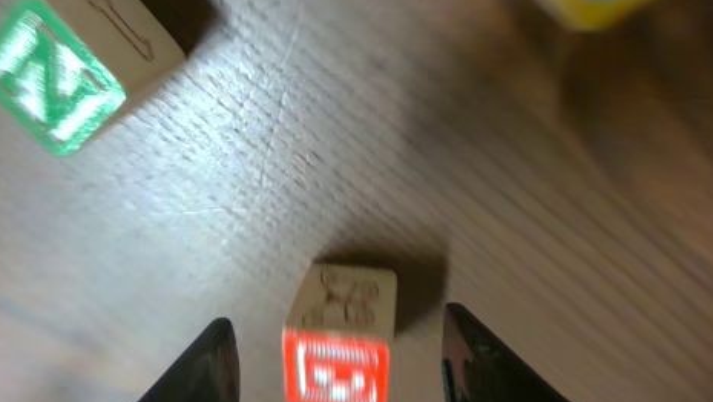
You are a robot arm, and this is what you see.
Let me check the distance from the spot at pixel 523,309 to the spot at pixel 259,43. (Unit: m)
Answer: 0.111
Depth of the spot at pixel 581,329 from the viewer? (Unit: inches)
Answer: 6.3
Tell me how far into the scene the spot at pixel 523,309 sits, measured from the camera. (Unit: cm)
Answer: 15.8
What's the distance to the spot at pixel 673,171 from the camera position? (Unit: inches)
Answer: 5.1
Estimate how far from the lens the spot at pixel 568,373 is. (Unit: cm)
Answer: 16.9
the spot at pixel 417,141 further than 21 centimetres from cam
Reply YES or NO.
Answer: NO
